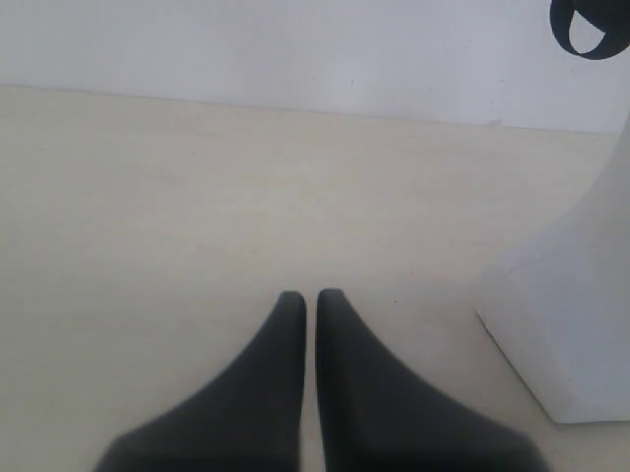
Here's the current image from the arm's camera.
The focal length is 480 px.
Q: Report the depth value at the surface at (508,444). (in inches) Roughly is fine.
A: 2 inches
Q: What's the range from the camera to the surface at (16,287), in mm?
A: 291 millimeters
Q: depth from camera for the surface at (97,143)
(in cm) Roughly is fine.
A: 46 centimeters
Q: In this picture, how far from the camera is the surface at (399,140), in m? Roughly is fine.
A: 0.56 meters
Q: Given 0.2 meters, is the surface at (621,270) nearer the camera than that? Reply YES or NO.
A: NO
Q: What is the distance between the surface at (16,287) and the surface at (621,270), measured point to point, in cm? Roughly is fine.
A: 34 centimeters
